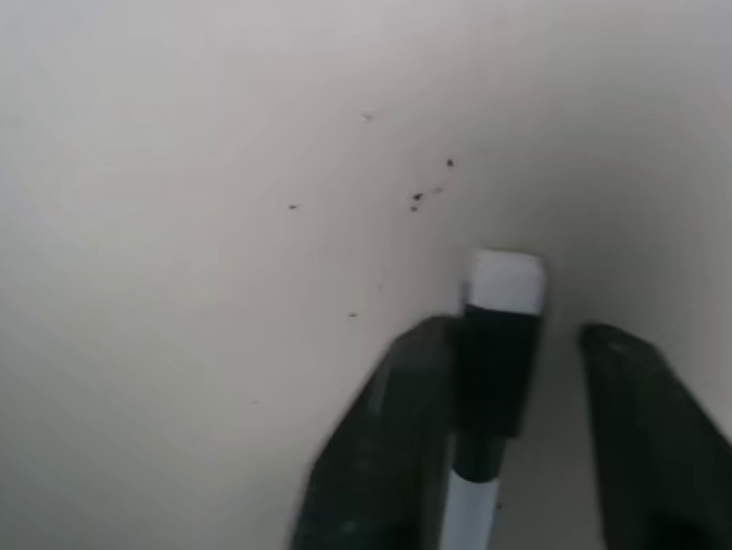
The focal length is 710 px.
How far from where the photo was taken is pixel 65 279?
140mm

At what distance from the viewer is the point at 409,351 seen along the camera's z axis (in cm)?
11.0

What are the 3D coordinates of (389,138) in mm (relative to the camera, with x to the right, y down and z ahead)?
(4, -23, 122)

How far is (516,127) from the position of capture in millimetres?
118

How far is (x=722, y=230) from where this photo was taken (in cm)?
12.0

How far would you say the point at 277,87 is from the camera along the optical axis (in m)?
0.121

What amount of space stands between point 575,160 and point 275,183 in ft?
0.168

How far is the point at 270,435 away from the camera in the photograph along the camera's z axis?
147 mm

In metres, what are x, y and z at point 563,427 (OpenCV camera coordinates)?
(0.039, 0.030, 0.138)

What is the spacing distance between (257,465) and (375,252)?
54 mm

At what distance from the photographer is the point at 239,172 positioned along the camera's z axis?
0.418 ft

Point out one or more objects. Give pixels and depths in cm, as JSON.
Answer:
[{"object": "thin white pen", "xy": [485, 380], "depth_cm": 12.5}]

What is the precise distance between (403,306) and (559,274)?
1.13 inches

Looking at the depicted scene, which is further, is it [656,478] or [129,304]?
[129,304]

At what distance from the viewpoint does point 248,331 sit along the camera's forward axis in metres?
0.139

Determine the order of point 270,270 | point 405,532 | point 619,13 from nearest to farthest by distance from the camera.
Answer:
1. point 405,532
2. point 619,13
3. point 270,270

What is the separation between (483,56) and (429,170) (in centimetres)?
2.1

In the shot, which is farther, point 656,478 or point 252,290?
point 252,290
